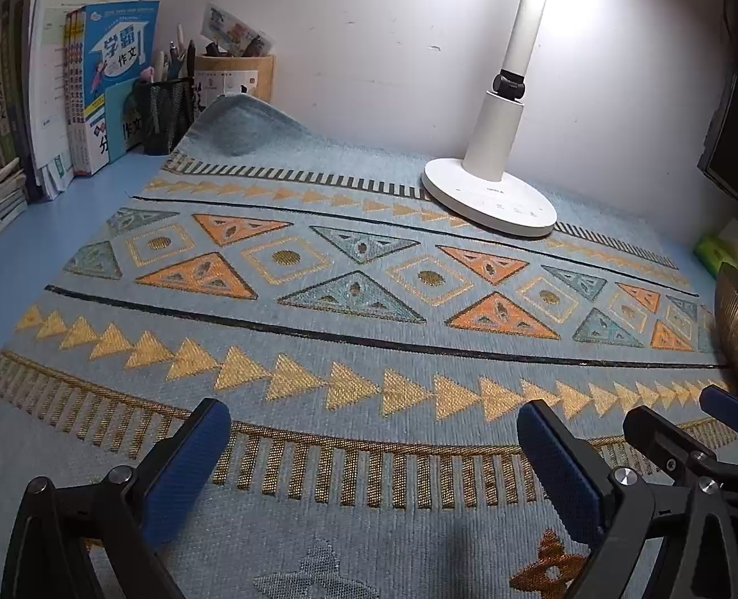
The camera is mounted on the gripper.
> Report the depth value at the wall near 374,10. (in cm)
About 30.2 cm.
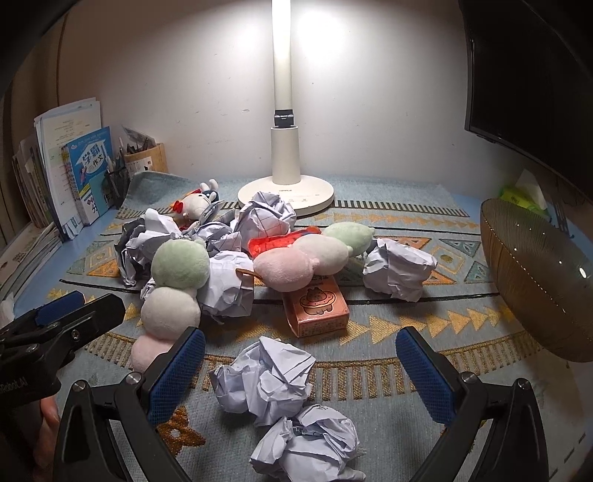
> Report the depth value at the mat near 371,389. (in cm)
About 13.4 cm.
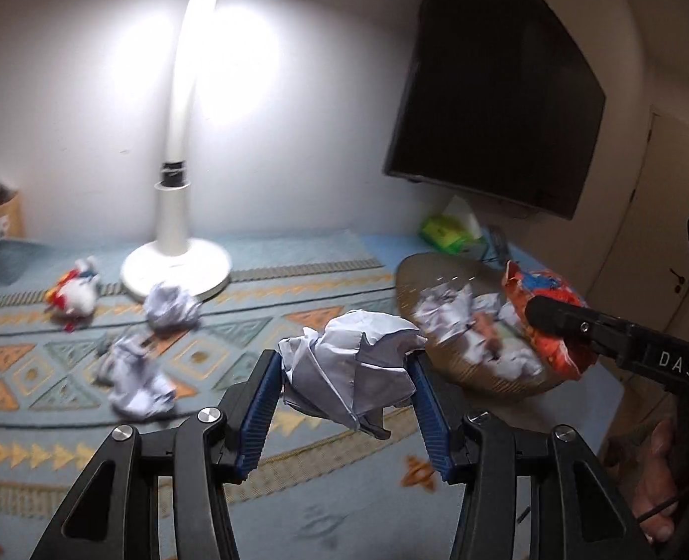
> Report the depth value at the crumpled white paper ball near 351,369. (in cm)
About 10.3 cm.
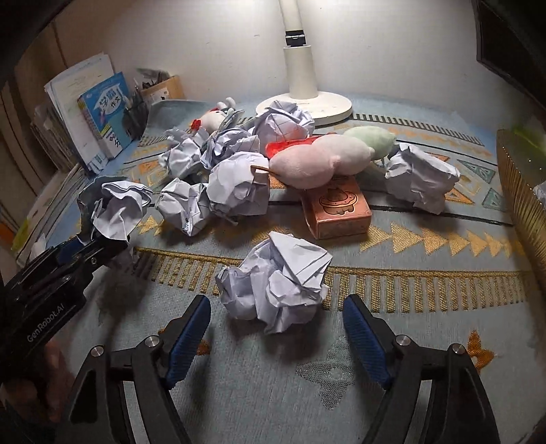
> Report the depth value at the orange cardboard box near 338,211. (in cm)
About 13.7 cm.
